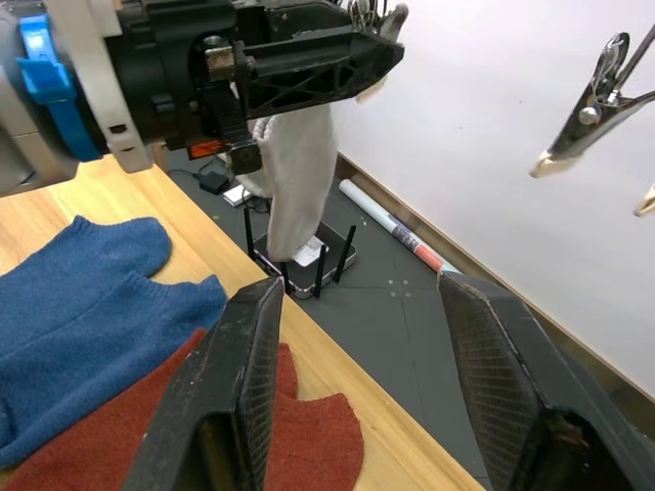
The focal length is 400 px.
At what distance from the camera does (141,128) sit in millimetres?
151

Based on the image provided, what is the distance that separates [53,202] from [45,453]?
0.250 metres

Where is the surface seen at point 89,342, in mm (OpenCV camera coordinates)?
(-167, 70, 276)

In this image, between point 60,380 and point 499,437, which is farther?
point 60,380

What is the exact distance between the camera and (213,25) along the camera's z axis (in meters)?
0.137

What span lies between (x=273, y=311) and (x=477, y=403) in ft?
0.150

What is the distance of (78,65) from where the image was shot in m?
0.128

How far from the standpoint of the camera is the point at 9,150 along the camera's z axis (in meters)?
0.136

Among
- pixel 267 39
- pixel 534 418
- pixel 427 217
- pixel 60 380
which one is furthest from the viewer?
pixel 427 217

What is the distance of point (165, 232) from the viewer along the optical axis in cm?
36.4

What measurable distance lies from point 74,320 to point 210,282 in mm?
100

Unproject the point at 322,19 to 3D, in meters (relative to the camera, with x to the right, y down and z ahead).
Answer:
(-0.002, -0.093, 0.167)

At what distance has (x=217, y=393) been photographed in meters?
0.060

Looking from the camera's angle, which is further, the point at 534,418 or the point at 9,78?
the point at 9,78

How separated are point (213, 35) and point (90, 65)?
42 millimetres

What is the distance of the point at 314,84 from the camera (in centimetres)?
16.0

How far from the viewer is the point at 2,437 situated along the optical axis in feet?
0.765

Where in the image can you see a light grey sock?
[299,180]
